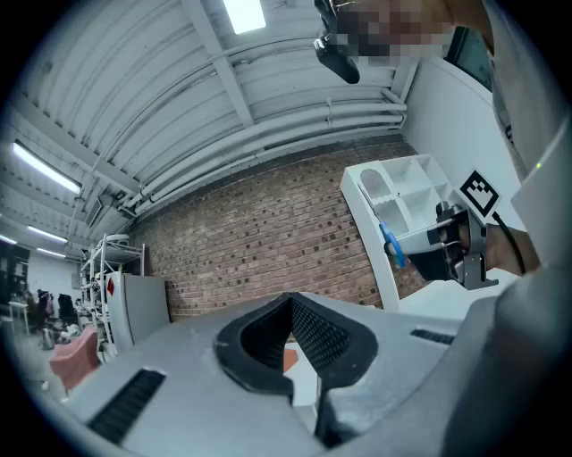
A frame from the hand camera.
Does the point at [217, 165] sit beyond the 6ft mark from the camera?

No

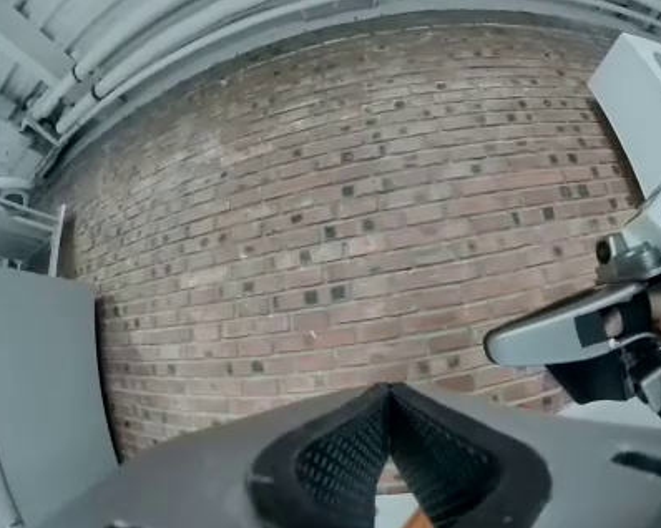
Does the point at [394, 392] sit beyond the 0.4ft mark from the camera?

No

